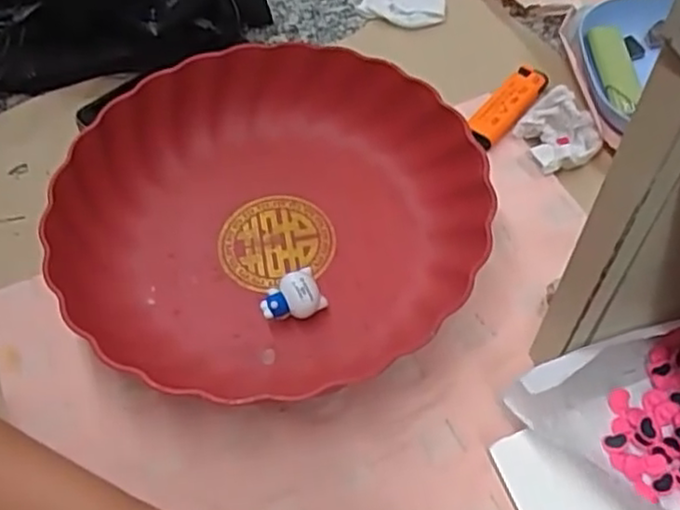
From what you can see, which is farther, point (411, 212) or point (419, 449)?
point (411, 212)

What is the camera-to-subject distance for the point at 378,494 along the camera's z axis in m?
0.347

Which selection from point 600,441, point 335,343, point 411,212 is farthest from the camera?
point 411,212

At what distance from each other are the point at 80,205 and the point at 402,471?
23.9 centimetres

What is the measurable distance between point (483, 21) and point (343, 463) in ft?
1.220

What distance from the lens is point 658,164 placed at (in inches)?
8.99

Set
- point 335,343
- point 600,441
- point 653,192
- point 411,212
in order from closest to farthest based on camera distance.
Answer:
point 653,192
point 600,441
point 335,343
point 411,212

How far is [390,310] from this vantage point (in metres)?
0.396

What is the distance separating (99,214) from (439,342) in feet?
0.711

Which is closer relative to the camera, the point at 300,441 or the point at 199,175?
the point at 300,441

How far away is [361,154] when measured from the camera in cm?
46.8

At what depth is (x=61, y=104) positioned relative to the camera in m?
0.511

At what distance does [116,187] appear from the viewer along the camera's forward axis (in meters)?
0.435

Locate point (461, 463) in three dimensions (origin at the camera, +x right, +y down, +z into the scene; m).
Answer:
(0.061, 0.105, 0.350)

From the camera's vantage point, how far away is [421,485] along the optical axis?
0.348m

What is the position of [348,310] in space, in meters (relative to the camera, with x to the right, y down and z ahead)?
(0.005, 0.032, 0.402)

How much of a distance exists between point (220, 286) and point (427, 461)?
15.7cm

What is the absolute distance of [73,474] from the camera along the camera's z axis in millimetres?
313

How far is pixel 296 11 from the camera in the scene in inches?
22.47

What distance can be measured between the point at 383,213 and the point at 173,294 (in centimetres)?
14.0

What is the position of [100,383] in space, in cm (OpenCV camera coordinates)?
(-13.3, 7.2, 39.0)

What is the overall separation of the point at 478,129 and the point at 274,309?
0.188m
